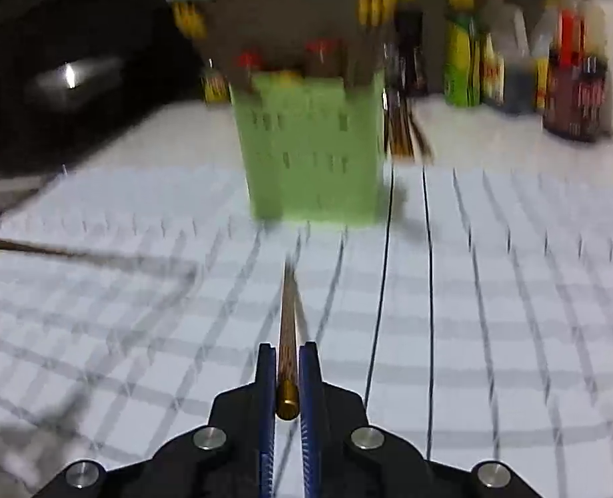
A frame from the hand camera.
(1) Which is the more faraway one, the point at x=433, y=432 or the green perforated plastic utensil basket at x=311, y=154?
Solution: the green perforated plastic utensil basket at x=311, y=154
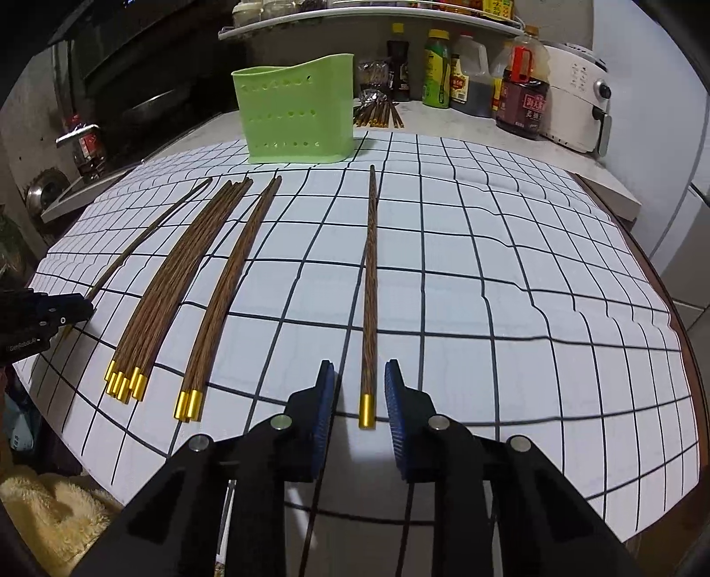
(2) Which is the more faraway one, the point at x=538, y=189 or the point at x=493, y=225?
Solution: the point at x=538, y=189
